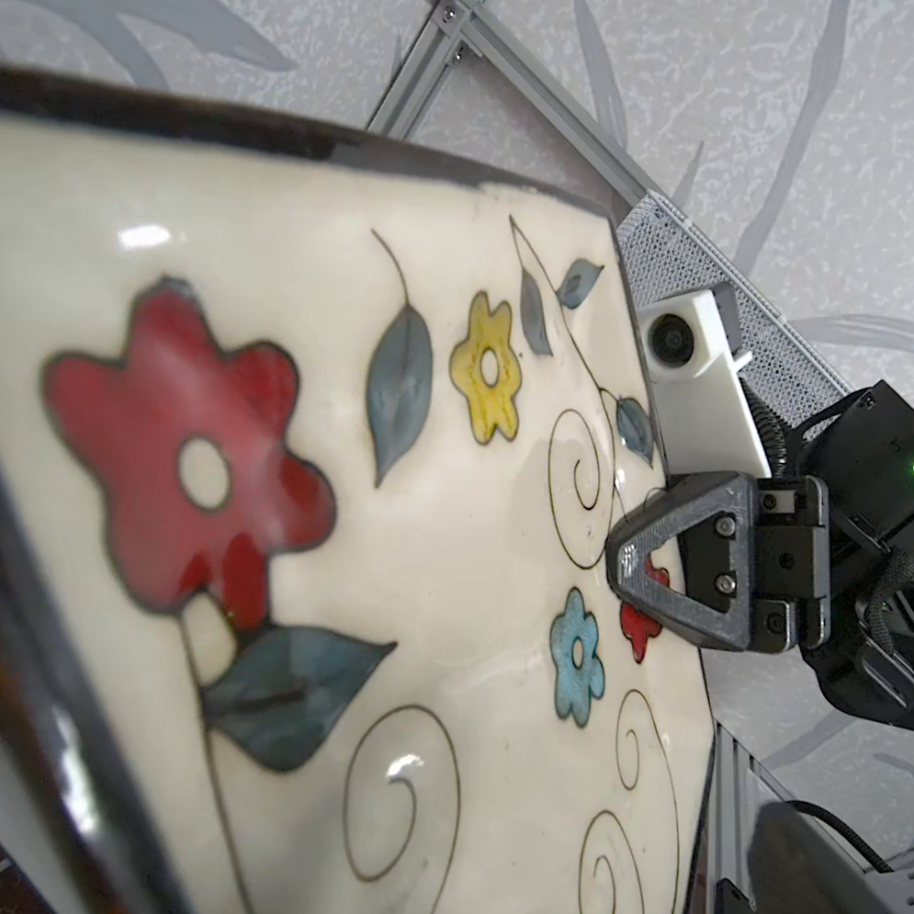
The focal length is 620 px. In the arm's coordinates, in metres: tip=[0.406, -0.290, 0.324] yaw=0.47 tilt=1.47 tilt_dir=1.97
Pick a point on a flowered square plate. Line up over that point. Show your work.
Flowered square plate: pixel (242, 359)
Where the gripper would land: (433, 903)
Offset right in the picture: about -0.066 m
Offset up in the picture: about 0.023 m
Picture right, in the arm's axes = (cos(yaw), sin(yaw)) = (cos(0.47), sin(0.47)) = (0.892, 0.453)
Picture up, in the arm's axes = (-sin(yaw), cos(yaw)) = (-0.453, 0.892)
Move = offset right * picture right + offset up * picture up = -0.066 * (0.892, 0.453) + 0.023 * (-0.453, 0.892) = (-0.069, -0.009) m
Target = tip + move = (0.406, -0.290) + (-0.069, -0.009) = (0.337, -0.299) m
Length of the move = sqrt((-0.069)^2 + (-0.009)^2) = 0.070 m
Already lined up (within 0.02 m)? 0.070 >= 0.02, so no
